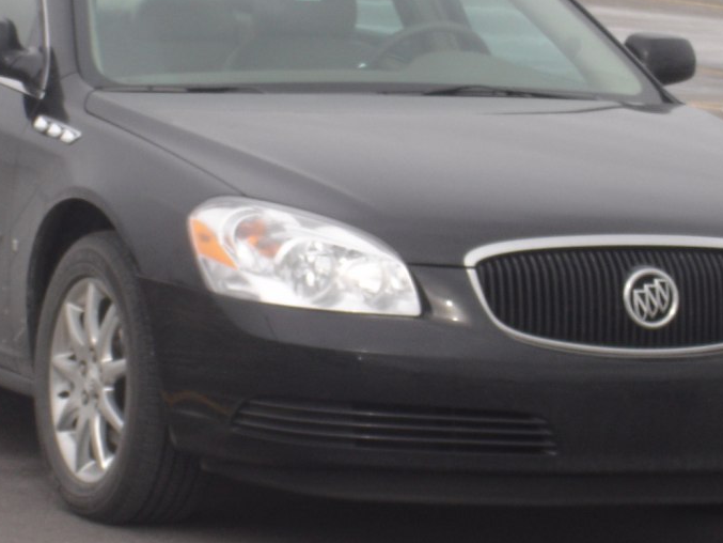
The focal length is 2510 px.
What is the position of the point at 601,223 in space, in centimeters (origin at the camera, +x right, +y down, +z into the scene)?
(54, -11, 564)

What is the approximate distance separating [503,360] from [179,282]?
75 cm

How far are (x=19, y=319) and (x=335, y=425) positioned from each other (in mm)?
1212

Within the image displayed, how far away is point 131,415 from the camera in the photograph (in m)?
5.78

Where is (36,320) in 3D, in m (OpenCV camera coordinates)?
(-0.82, 0.12, 6.30)

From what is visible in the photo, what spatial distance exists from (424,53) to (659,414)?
5.56 ft

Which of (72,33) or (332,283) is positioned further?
(72,33)

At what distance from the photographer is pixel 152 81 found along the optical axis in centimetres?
644

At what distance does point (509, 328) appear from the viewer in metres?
5.50

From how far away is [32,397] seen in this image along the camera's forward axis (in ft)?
22.6

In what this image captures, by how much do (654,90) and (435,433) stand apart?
1962mm

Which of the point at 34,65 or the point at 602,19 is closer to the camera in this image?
the point at 34,65

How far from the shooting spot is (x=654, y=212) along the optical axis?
5.75 m

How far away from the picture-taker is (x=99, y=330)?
5972 mm

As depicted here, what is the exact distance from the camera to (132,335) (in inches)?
226

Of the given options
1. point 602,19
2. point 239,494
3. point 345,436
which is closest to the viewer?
point 345,436

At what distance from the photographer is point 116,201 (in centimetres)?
588

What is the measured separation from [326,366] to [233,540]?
0.69m

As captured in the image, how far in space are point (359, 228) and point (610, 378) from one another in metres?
0.64

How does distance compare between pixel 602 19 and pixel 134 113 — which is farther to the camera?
pixel 602 19

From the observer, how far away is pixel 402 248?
5513 mm

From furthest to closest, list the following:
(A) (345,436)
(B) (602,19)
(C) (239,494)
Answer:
(B) (602,19) > (C) (239,494) > (A) (345,436)

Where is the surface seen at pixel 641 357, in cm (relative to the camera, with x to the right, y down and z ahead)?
(62, 19, 556)
